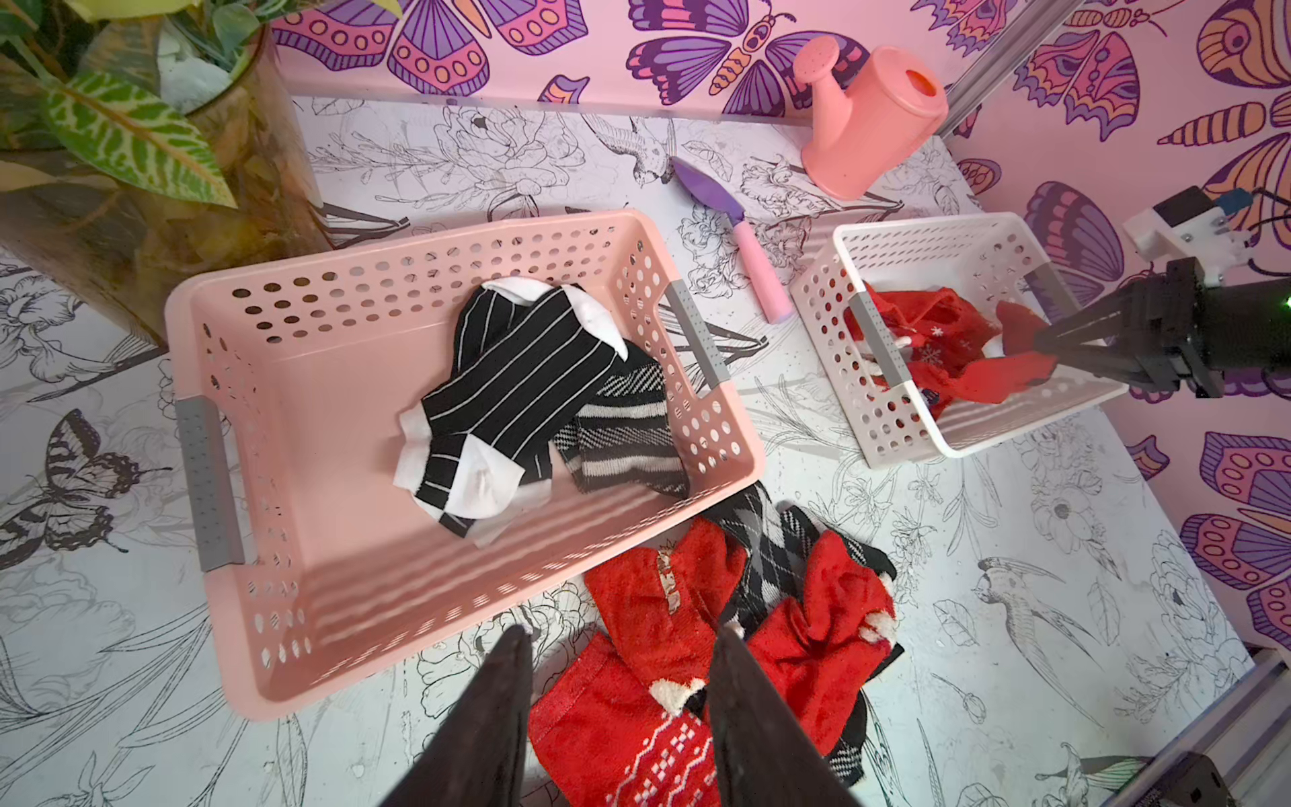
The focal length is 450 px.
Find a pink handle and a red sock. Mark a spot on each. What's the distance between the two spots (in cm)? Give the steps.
Pink handle: at (768, 290), depth ≈ 44.5 cm
Red sock: at (661, 595), depth ≈ 27.8 cm
Gap across the image ≈ 24.3 cm
Depth gap = 44.5 - 27.8 = 16.7 cm
Straight-line distance = √(gap across the image² + depth gap²) = √(24.3² + 16.7²) = 29.5 cm
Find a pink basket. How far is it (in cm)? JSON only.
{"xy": [311, 346], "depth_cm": 31.5}
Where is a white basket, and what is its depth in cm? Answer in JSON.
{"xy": [975, 256], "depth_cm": 55.1}
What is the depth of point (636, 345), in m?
0.373
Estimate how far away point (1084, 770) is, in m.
0.379
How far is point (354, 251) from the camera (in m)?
0.271
